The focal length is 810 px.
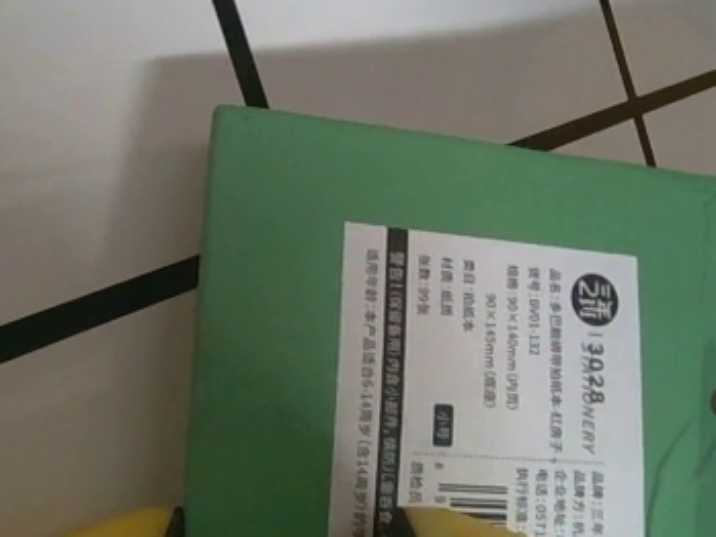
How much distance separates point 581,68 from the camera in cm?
17.0

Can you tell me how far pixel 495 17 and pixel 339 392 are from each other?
3.48 inches

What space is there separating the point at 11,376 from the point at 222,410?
0.078 ft

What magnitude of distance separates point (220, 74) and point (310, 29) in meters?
0.019

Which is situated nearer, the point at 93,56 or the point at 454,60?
the point at 93,56

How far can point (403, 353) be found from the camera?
0.099 m

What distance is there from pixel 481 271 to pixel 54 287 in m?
0.052

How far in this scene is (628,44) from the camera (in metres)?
0.183

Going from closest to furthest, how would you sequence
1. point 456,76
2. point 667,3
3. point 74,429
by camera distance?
point 74,429 < point 456,76 < point 667,3

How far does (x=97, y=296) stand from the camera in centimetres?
9.5

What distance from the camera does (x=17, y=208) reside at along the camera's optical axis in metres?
0.089

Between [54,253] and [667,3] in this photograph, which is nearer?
[54,253]

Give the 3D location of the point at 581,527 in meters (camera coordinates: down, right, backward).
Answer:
(0.031, 0.027, -0.101)

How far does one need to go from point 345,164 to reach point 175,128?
0.076ft

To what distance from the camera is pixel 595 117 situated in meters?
0.171

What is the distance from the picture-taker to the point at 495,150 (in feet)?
0.354

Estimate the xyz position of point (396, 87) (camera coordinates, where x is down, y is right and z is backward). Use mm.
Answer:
(-30, 6, -133)

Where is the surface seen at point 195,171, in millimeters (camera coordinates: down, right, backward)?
(-13, -22, -106)

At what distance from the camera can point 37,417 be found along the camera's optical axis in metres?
0.088

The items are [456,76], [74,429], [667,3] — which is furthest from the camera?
[667,3]

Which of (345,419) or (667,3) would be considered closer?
(345,419)

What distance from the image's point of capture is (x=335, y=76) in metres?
0.124
